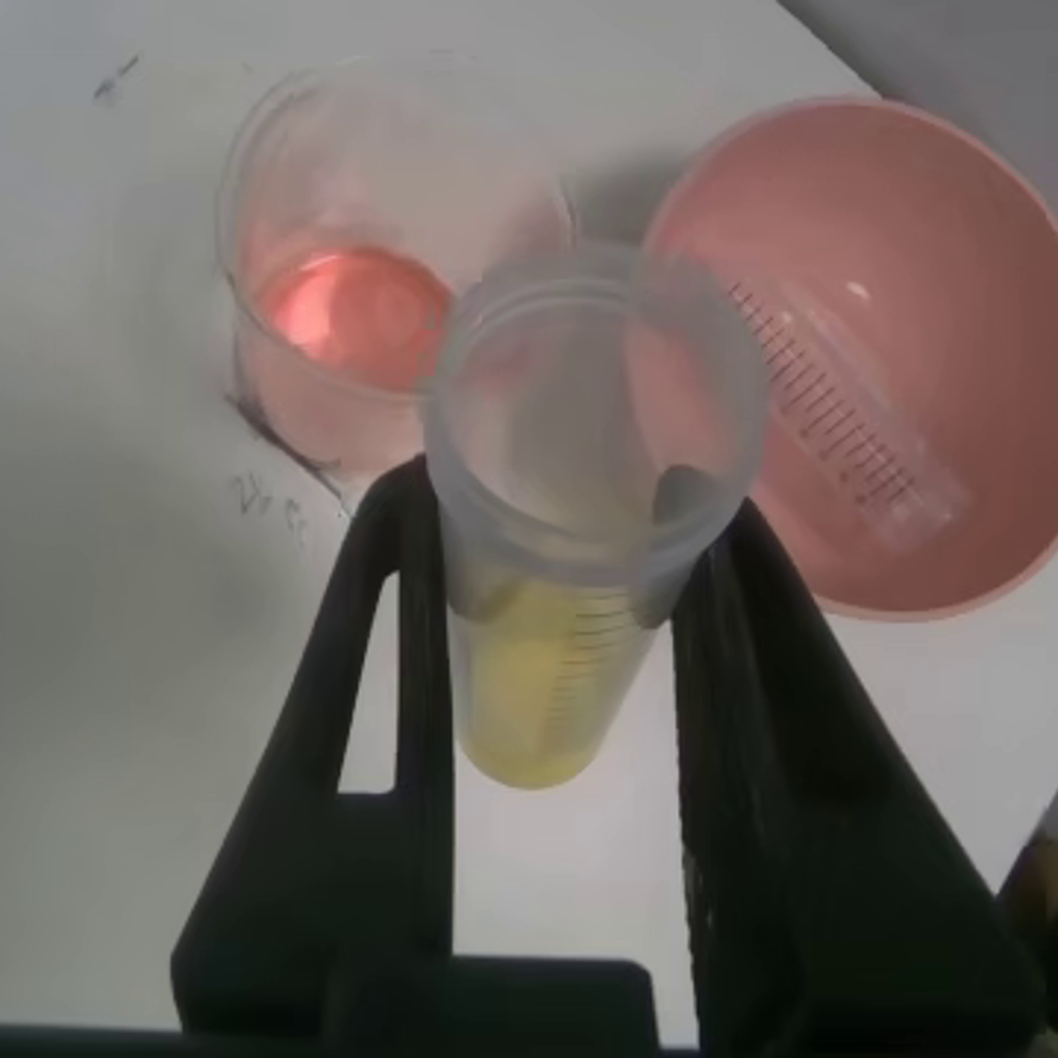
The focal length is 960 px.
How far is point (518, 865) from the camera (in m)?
0.299
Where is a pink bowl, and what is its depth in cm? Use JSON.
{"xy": [844, 204], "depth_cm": 30.1}
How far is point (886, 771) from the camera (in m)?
0.080
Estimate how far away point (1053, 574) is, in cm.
35.2
